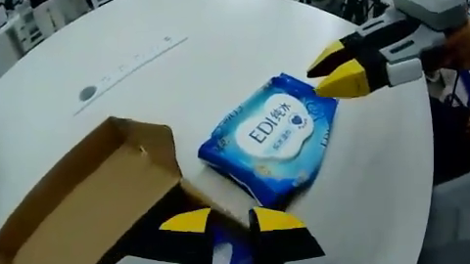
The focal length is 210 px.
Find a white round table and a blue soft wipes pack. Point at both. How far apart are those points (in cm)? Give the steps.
White round table: pixel (158, 32), depth ≈ 45.8 cm
Blue soft wipes pack: pixel (270, 135), depth ≈ 23.3 cm
Gap in the image plane ≈ 32.5 cm
Depth gap = 45.8 - 23.3 = 22.5 cm
Total distance = √(gap in the image plane² + depth gap²) = √(32.5² + 22.5²) = 39.5 cm
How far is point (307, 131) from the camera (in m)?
0.241
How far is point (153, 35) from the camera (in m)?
0.448
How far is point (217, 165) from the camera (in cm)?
21.5
